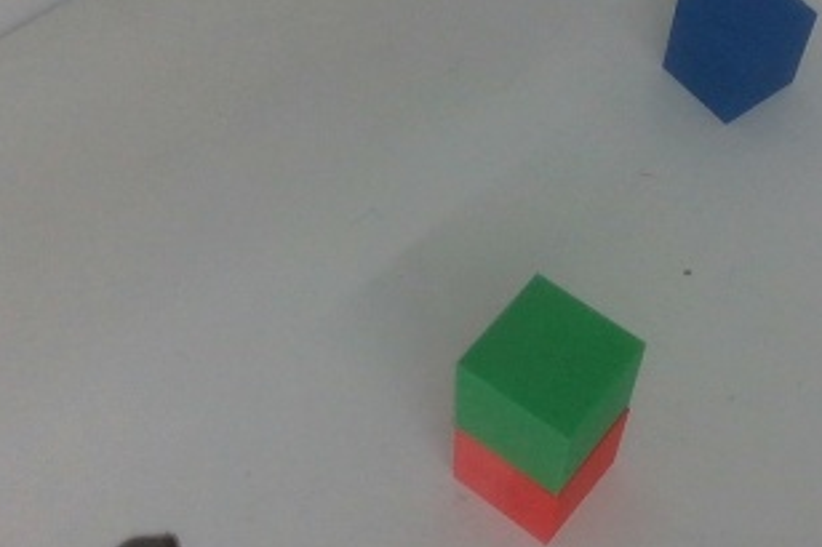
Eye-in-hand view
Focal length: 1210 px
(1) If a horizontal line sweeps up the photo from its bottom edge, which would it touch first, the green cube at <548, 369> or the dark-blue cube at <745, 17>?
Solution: The green cube.
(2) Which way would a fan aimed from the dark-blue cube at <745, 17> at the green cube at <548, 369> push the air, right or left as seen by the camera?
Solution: Left.
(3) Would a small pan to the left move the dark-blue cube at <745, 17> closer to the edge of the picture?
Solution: Yes.
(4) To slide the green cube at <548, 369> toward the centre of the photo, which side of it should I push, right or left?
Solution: Right.
